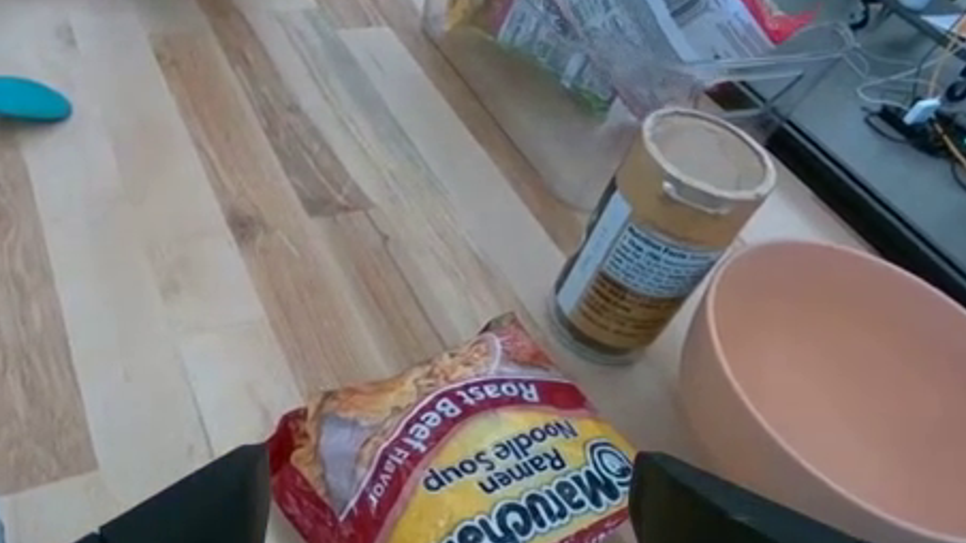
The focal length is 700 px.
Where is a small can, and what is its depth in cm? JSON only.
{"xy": [691, 187], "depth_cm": 26.5}
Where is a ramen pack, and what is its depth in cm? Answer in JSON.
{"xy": [454, 464], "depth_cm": 23.7}
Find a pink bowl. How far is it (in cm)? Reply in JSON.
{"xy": [866, 409], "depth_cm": 33.2}
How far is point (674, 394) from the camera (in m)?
0.349
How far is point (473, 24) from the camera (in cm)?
49.2
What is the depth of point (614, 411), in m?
0.336
